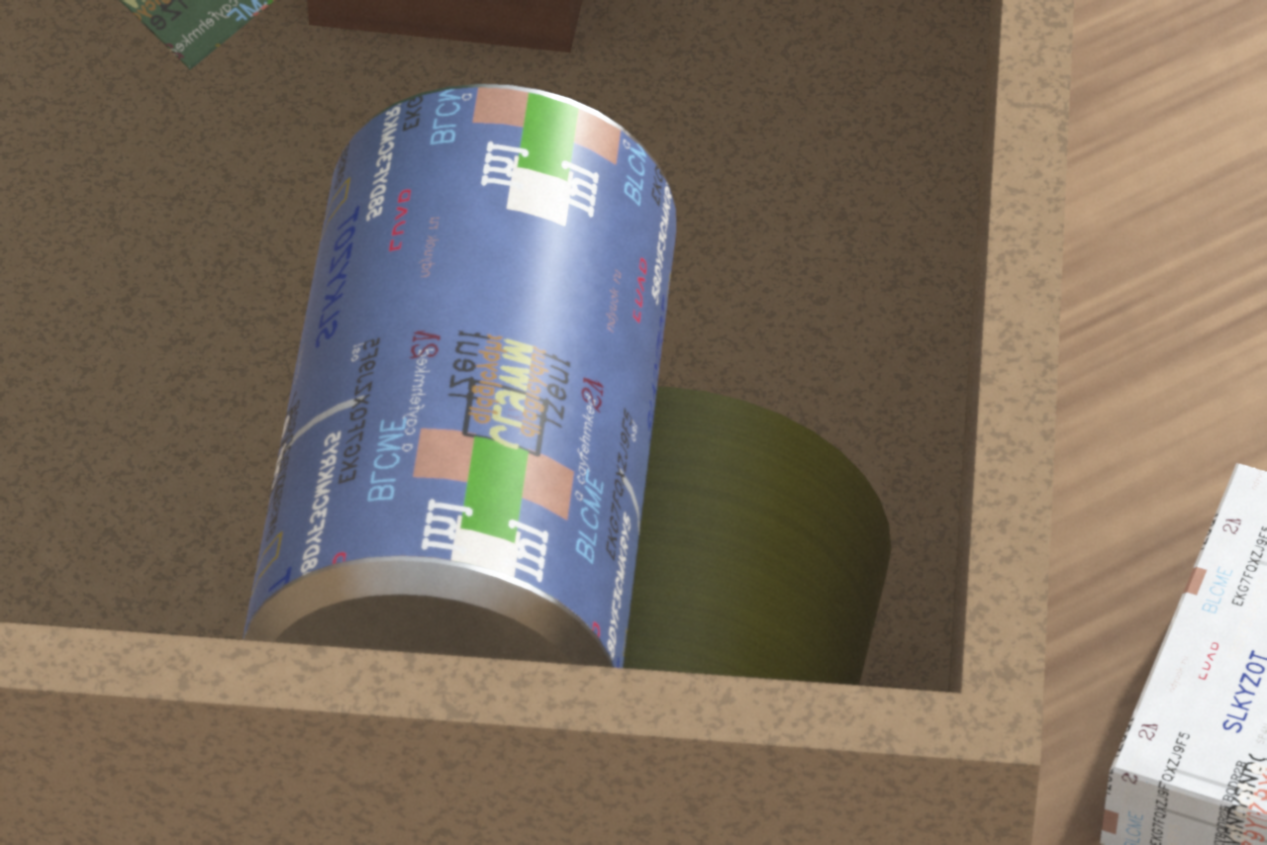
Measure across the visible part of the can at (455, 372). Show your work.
Actual size ~ 6.5 cm
Opposite edges: (299, 353), (654, 397)
Size in pixels = sqrt((654 - 299)**2 + (397 - 353)**2) = 358 px
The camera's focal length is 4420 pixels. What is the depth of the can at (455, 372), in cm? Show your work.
Distance from the camera = focal length * actual size / size in pixels = 4420 * 6.5 / 358 = 80.3 cm
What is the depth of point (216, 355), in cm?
97.1
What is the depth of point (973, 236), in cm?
99.4
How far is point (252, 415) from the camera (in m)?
0.96
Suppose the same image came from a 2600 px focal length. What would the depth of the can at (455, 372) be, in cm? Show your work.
Distance from the camera = focal length * actual size / size in pixels = 2600 * 6.5 / 358 = 47.2 cm
